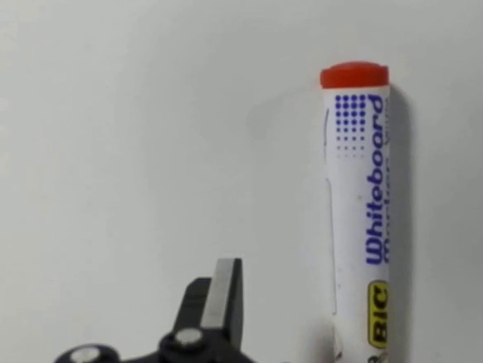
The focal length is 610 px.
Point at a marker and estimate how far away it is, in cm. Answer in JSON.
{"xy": [357, 218], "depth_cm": 17.9}
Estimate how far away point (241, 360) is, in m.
0.112
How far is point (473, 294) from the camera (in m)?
0.204
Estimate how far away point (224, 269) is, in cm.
14.6
